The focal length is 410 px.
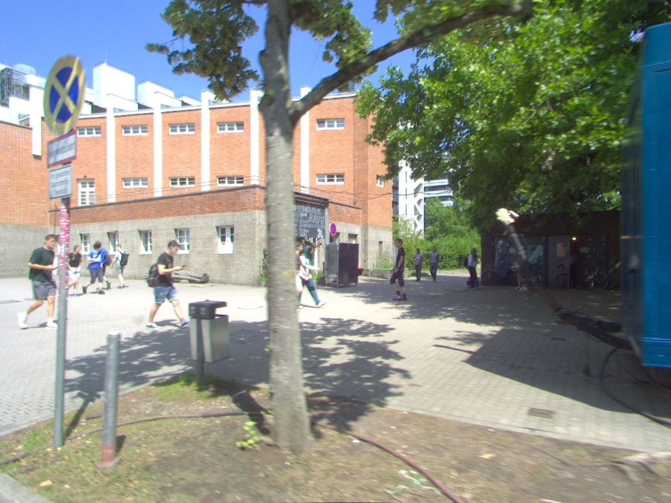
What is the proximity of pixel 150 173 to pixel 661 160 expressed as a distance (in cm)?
2891

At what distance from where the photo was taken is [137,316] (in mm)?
10186

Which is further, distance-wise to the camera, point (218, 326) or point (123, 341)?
point (123, 341)

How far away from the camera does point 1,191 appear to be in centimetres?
2508

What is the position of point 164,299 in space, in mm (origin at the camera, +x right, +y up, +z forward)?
(-3430, -940, 8353)

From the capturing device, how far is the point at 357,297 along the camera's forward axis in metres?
13.5

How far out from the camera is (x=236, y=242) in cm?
1828

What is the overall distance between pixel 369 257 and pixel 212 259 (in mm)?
9980

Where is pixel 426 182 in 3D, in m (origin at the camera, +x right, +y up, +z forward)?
(2.69, 1.94, 12.08)

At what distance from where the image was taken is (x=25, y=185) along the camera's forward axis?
26.2 meters

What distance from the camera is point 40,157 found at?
26.8 m

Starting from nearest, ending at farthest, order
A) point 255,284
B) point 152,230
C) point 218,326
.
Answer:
1. point 218,326
2. point 255,284
3. point 152,230

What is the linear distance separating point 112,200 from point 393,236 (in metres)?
20.6

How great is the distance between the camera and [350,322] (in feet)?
28.1

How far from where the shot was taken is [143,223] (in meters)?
21.9

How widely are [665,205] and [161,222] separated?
2130 centimetres

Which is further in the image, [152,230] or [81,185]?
[81,185]

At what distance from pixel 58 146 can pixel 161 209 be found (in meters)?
18.9

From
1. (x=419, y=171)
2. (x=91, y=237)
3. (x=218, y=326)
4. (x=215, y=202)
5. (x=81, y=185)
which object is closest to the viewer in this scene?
(x=218, y=326)

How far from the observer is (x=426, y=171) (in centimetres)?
1162

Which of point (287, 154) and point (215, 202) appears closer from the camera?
point (287, 154)

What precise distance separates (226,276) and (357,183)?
35.4ft

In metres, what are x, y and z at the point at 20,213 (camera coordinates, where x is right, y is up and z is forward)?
(-19.43, 2.21, 25.97)
